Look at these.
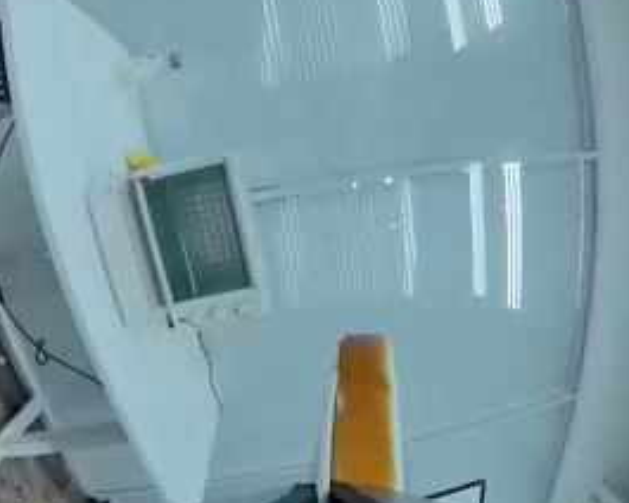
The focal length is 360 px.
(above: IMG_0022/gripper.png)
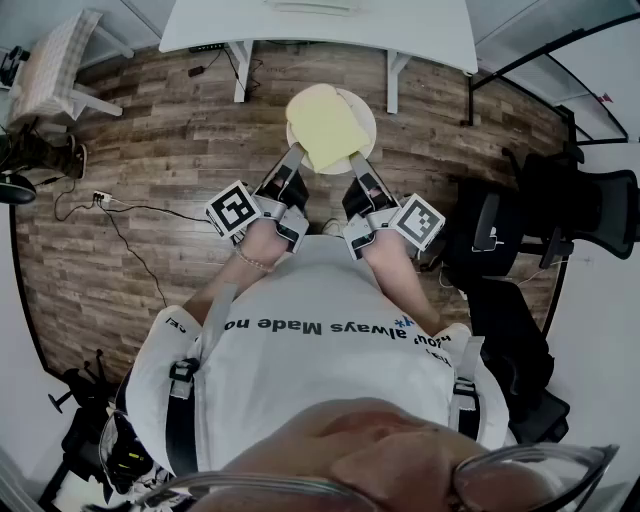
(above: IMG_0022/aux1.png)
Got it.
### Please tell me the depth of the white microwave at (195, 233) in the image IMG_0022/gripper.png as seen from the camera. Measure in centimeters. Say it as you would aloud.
One hundred nine centimetres

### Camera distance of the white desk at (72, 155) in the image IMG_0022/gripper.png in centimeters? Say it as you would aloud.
Fifty-eight centimetres

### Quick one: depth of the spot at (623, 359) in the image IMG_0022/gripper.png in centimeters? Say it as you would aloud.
One hundred forty centimetres

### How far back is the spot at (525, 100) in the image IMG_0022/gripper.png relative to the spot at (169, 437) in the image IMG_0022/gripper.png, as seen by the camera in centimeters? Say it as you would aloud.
Forty-five centimetres

